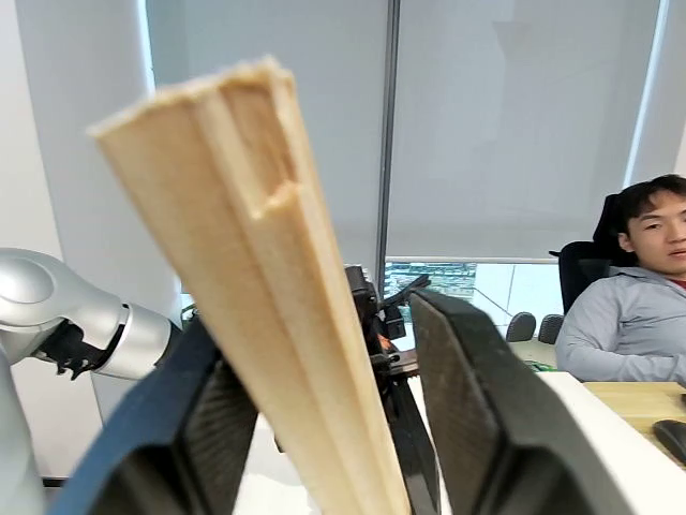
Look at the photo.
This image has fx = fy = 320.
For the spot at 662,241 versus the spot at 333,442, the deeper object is the spot at 662,241.
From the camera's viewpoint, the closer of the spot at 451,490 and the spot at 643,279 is the spot at 451,490.
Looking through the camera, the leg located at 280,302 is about 5.7 cm away.
